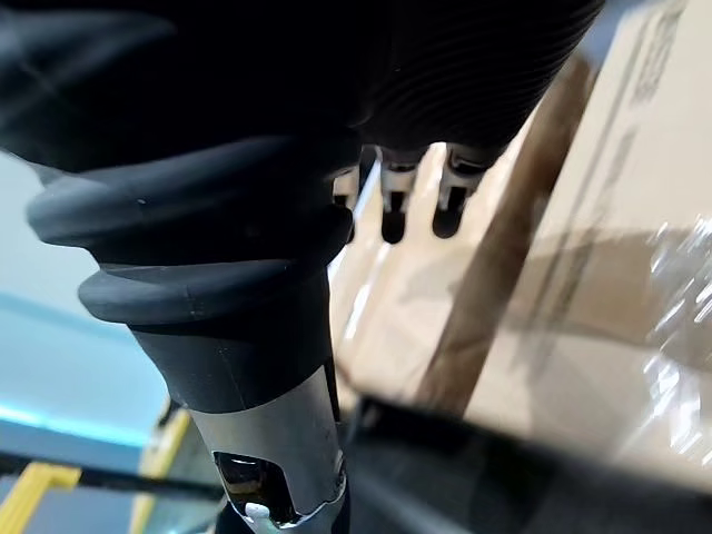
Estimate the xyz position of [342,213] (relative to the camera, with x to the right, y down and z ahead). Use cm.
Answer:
(-0.1, -1.4, 6.8)

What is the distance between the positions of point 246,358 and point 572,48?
97 millimetres

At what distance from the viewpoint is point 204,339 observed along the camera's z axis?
0.062 meters

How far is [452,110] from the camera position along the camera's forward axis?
0.090m

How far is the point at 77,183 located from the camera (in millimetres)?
51

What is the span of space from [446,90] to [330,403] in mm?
82

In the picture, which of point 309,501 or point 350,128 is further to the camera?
point 309,501

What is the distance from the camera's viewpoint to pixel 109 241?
54 mm

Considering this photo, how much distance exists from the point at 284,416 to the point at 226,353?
21 millimetres

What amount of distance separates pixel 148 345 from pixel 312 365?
3.2 cm

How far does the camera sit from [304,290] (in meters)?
0.065

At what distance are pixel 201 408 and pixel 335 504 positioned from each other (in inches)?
2.05

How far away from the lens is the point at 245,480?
0.079 meters

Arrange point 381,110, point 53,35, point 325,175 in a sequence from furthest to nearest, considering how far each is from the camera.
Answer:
point 381,110, point 325,175, point 53,35

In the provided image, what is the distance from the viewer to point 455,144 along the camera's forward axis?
109mm

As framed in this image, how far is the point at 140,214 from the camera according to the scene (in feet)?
0.169

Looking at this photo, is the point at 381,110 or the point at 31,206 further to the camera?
the point at 381,110

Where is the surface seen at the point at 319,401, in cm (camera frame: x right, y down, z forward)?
(-0.7, 2.8, 8.0)

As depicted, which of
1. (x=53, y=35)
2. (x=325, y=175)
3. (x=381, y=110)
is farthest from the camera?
(x=381, y=110)

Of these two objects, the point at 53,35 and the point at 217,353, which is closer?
the point at 53,35

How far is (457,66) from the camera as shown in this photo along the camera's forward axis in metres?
0.074

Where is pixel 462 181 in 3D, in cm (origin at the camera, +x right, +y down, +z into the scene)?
(4.5, -3.9, 13.4)
